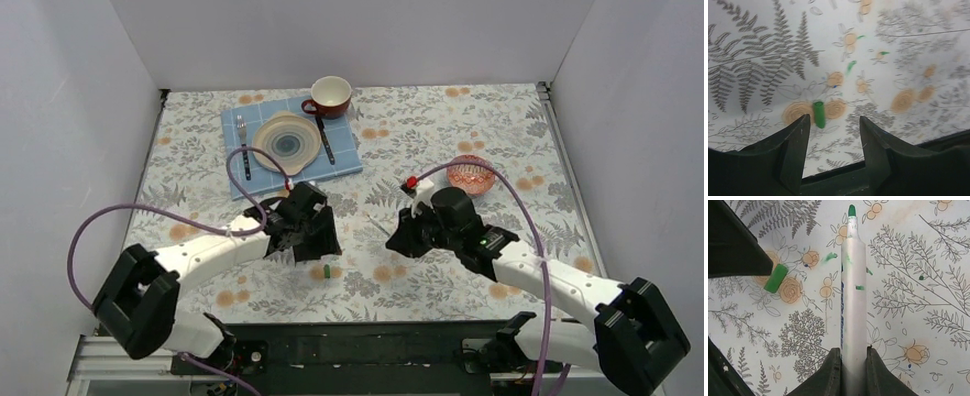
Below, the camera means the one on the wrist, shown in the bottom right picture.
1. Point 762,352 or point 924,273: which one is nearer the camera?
Point 924,273, I think.
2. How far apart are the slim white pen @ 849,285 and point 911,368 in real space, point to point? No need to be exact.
My estimate is 12 cm.
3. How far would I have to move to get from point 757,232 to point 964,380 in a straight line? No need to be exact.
My estimate is 26 cm.
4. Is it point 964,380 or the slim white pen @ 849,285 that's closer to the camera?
The closer one is the slim white pen @ 849,285.
